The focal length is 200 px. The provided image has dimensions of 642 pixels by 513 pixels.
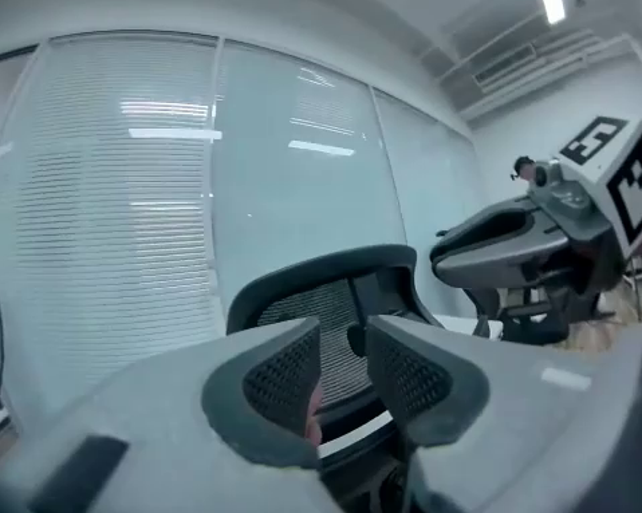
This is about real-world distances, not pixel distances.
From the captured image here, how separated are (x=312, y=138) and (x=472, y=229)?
1035 mm

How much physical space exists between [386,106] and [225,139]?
124.2 cm

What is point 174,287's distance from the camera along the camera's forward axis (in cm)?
69.3

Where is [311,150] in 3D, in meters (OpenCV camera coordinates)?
(-0.058, -0.550, 0.965)

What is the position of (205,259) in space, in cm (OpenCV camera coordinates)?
(-44.7, 2.0, 75.0)

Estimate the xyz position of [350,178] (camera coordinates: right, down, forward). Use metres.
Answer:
(0.163, -0.437, 1.072)

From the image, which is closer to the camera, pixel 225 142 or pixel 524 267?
pixel 524 267

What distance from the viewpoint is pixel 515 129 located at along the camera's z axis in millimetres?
1658

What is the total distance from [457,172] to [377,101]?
121.4cm

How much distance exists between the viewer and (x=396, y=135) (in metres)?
1.28

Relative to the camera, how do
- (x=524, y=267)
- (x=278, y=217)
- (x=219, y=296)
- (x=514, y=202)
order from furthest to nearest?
1. (x=278, y=217)
2. (x=219, y=296)
3. (x=514, y=202)
4. (x=524, y=267)

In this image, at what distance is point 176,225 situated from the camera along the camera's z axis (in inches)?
27.42

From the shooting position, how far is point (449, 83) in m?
1.84

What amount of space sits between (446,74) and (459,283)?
325.5cm

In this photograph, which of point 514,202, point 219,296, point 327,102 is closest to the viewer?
point 514,202

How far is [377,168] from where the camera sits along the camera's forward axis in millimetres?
1179

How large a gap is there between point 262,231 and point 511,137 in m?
3.29

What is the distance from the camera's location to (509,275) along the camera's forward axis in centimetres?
10.8

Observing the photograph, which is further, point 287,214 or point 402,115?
point 402,115

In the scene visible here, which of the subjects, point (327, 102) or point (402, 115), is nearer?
point (327, 102)

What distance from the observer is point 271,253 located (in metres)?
0.87

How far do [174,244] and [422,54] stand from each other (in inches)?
120.45

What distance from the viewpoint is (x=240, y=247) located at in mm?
811
